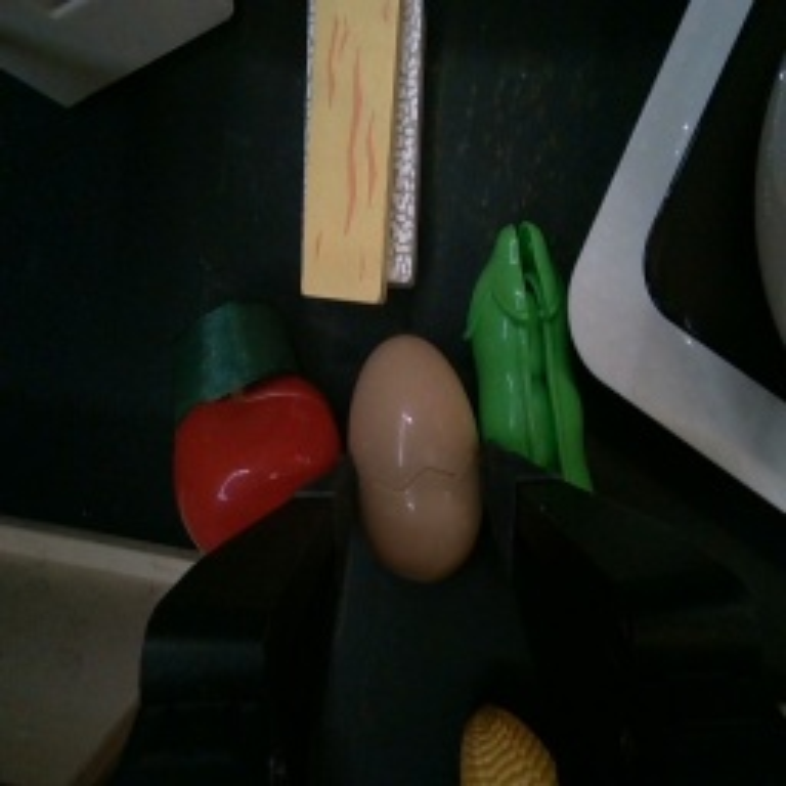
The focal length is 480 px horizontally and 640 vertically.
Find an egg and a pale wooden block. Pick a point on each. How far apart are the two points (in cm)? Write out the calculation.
Egg: pixel (412, 455), depth ≈ 13.6 cm
Pale wooden block: pixel (357, 139), depth ≈ 15.0 cm
Gap in the image plane ≈ 7.5 cm
Depth gap = 15.0 − 13.6 = 1.4 cm
Straight-line distance = √(gap in the image plane² + depth gap²) = √(7.5² + 1.4²) = 7.6 cm
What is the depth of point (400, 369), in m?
0.144
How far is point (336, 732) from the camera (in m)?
0.196
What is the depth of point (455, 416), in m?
0.142
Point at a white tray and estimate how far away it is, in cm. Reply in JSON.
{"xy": [661, 262], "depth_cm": 14.1}
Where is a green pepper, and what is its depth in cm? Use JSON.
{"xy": [529, 354], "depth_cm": 15.2}
